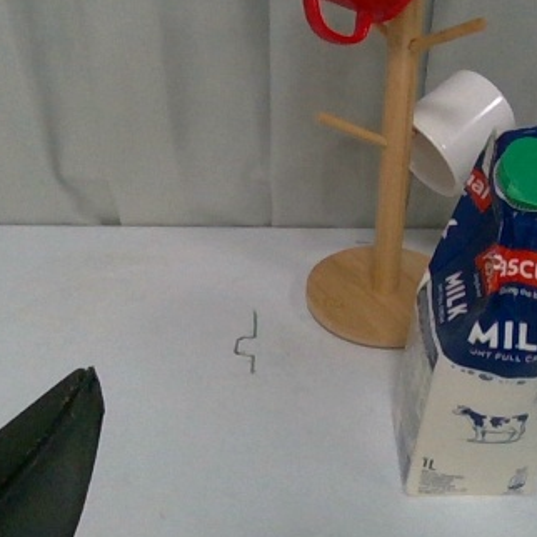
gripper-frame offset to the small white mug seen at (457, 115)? right 10.1 centimeters, down 8.9 centimeters, forward 36.1 centimeters
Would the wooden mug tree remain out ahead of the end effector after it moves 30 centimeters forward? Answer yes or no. yes
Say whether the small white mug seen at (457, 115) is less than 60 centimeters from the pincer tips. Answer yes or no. yes
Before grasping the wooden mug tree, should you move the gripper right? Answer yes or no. yes
